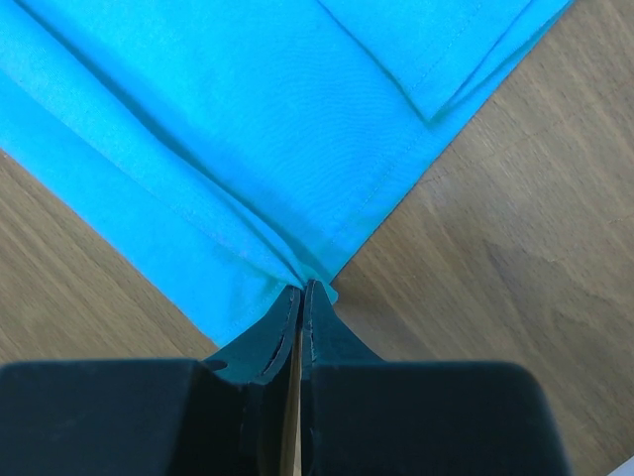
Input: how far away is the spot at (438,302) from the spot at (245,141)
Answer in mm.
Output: 107 millimetres
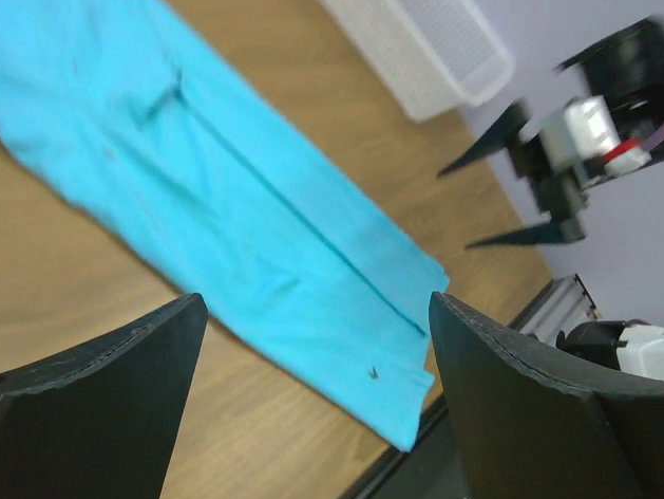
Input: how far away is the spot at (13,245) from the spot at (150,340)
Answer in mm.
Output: 264 millimetres
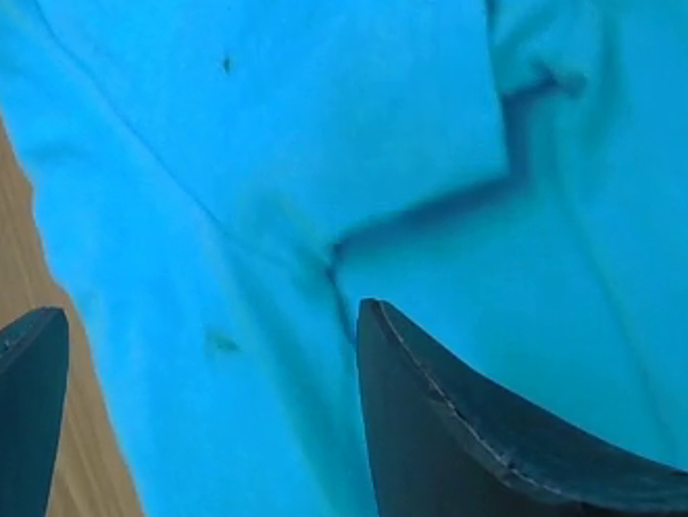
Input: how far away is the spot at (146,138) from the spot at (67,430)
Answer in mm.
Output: 109 millimetres
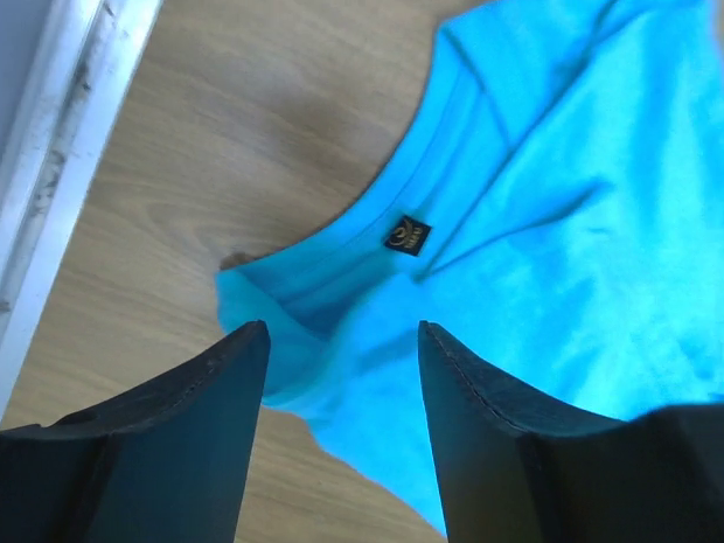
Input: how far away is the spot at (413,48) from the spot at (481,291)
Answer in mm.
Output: 112 millimetres
